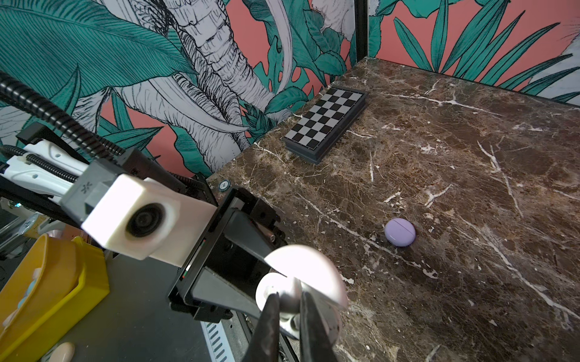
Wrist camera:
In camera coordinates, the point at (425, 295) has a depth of 32.3 cm.
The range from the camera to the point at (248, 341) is 36.2 cm.
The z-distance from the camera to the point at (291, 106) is 73.5 cm.
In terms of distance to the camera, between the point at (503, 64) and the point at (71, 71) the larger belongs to the point at (503, 64).
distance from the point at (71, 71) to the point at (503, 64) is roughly 95.9 cm
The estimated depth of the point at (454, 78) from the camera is 55.5 cm.
